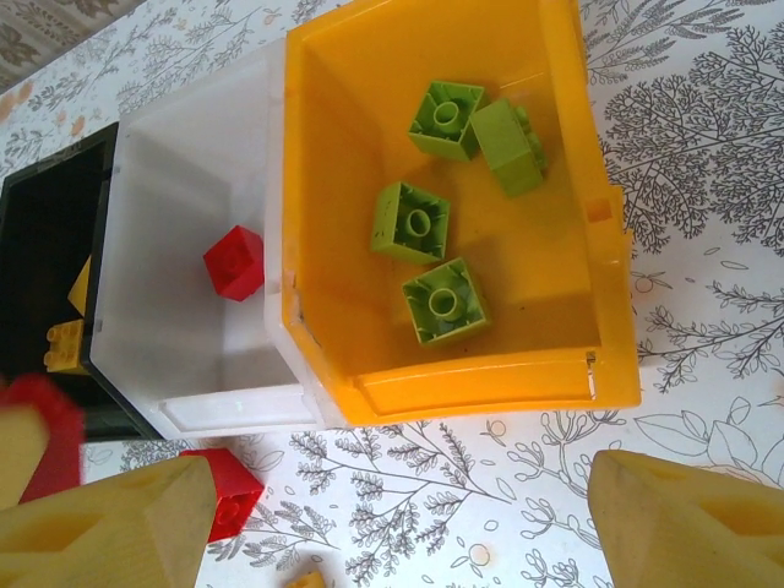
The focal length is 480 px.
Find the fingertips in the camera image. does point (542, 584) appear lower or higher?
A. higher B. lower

B

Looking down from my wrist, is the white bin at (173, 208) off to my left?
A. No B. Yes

B

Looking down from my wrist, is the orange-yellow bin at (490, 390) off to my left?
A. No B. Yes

A

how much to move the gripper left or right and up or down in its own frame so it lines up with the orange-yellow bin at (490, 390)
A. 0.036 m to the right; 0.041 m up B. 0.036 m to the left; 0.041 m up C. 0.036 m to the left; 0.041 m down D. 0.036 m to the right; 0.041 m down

D

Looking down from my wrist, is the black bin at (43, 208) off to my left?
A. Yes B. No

A

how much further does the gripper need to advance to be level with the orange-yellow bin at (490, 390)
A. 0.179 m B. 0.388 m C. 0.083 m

C

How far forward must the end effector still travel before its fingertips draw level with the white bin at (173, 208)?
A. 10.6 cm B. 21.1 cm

B

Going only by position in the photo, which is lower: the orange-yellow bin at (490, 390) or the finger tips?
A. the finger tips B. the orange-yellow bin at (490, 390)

A

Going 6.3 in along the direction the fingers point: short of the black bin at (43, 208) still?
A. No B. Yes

B

